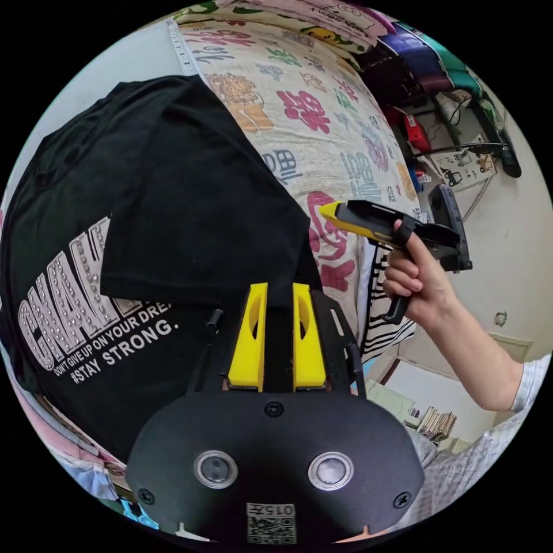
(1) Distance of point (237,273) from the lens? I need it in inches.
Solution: Somewhere near 8.3 in.
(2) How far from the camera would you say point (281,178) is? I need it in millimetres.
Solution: Looks like 249 mm.
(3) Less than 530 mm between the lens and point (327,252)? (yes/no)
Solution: Yes.
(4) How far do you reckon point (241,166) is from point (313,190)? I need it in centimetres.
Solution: ~15.4 cm
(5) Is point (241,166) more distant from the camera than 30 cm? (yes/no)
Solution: No.
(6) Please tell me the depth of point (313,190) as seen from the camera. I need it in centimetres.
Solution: Roughly 28.5 cm.
